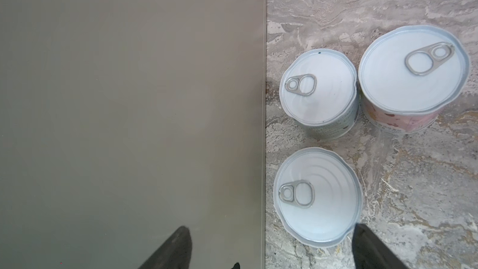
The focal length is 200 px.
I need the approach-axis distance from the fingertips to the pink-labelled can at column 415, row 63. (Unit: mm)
around 104 mm

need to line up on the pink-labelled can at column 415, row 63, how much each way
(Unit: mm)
right by 123 mm and up by 54 mm

